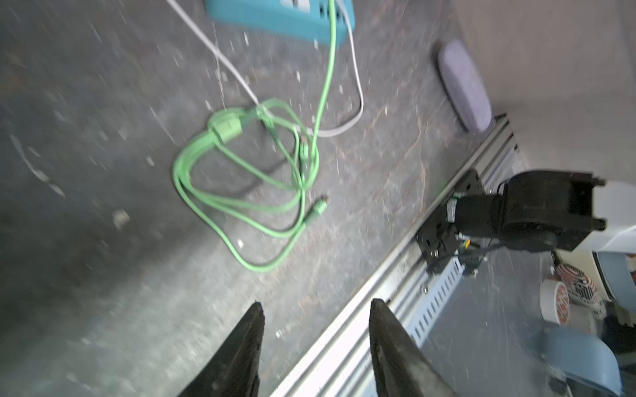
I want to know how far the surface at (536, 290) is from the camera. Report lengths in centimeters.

Approximately 50 cm.

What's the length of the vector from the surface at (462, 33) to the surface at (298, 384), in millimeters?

Approximately 620 mm.

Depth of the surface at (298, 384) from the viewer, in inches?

Approximately 9 in.

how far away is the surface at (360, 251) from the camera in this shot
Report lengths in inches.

Approximately 11 in.

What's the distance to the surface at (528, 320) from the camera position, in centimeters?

Approximately 46 cm.

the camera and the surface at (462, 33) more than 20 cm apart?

Yes.

